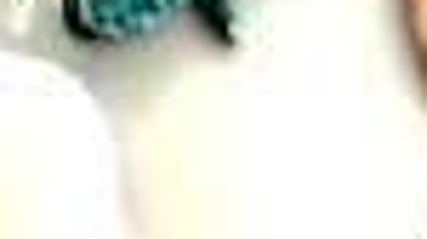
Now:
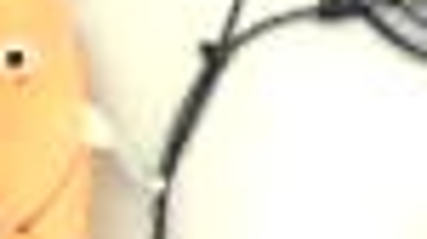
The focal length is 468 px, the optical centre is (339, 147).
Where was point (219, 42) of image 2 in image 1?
out of view
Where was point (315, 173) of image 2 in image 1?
out of view
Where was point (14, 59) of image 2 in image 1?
out of view
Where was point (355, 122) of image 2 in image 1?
out of view
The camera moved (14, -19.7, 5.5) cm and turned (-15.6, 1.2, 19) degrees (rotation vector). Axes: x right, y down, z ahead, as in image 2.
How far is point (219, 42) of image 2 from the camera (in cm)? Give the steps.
Match in image 1: out of view, so can't triangulate
Estimated depth ~ 23.2 cm
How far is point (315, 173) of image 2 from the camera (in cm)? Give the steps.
Match in image 1: out of view, so can't triangulate
Estimated depth ~ 25.1 cm
